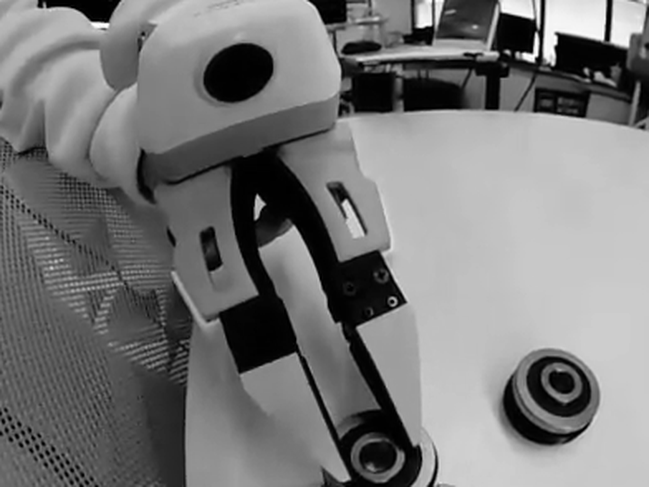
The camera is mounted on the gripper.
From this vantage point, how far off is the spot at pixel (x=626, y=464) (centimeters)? 8.6 cm
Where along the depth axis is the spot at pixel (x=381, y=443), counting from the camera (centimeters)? 10.7 cm
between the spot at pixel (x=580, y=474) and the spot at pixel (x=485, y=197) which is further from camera the spot at pixel (x=485, y=197)
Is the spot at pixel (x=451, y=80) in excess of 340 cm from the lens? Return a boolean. false
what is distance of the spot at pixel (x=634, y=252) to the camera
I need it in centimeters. 20.5 cm
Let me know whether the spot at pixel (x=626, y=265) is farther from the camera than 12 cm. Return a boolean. true
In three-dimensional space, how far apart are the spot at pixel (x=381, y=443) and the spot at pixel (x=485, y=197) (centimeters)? 24.6 cm
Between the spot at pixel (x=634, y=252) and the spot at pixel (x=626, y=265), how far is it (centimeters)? 3.0 cm
